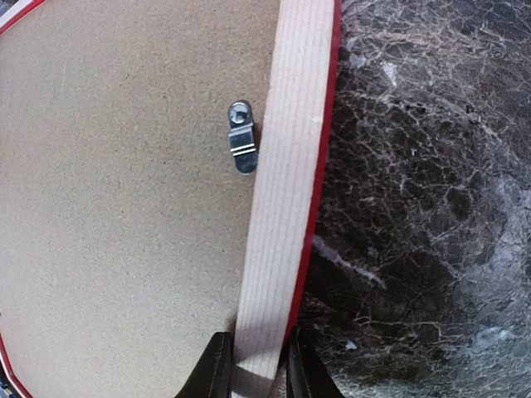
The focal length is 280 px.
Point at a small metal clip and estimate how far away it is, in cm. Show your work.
Pixel: (244, 152)
Edge pixels: (237, 101), (246, 173)
Apparent span = √((246 − 237)² + (173 − 101)²) = 73 px
Physical span ≈ 2.4 cm
Distance = focal length × physical span / apparent span = 280 × 2.4 / 73 = 9.2 cm
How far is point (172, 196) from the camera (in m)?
0.101
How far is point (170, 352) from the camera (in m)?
0.110
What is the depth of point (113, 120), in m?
0.107
